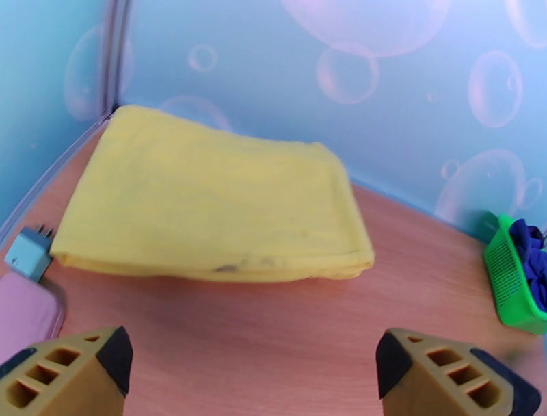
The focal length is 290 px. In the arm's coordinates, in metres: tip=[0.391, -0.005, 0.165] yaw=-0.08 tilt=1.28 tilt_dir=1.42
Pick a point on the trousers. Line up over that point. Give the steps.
Trousers: pixel (205, 206)
Going straight down, the gripper lands at: (216, 399)
Gap right in the picture ≈ -0.030 m
Gap up in the picture ≈ 0.188 m
Picture right, in the arm's axes = (cos(yaw), sin(yaw)) = (cos(-0.08), sin(-0.08)) = (0.997, -0.080)
Picture up, in the arm's axes = (-sin(yaw), cos(yaw)) = (0.080, 0.997)
Move = gap right × picture right + gap up × picture up = -0.030 × (0.997, -0.080) + 0.188 × (0.080, 0.997) = (-0.015, 0.190) m
Target = tip + move = (0.391, -0.005) + (-0.015, 0.190) = (0.376, 0.185) m
Distance to move = √((-0.015)² + 0.190²) = 0.191 m
Lined up to begin with (within 0.02 m)? 0.191 ≥ 0.02, so no
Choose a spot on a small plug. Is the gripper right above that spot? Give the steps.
Small plug: pixel (28, 252)
Going straight down, the gripper lands at: (216, 399)
Gap right in the picture ≈ -0.199 m
Gap up in the picture ≈ 0.085 m
Picture right, in the arm's axes = (cos(yaw), sin(yaw)) = (cos(-0.08), sin(-0.08)) = (0.997, -0.080)
Picture up, in the arm's axes = (-sin(yaw), cos(yaw)) = (0.080, 0.997)
Move = gap right × picture right + gap up × picture up = -0.199 × (0.997, -0.080) + 0.085 × (0.080, 0.997) = (-0.192, 0.101) m
Target = tip + move = (0.391, -0.005) + (-0.192, 0.101) = (0.199, 0.096) m
Distance to move = √((-0.192)² + 0.101²) = 0.217 m
Lined up (within 0.02 m)? 0.217 ≥ 0.02, so no
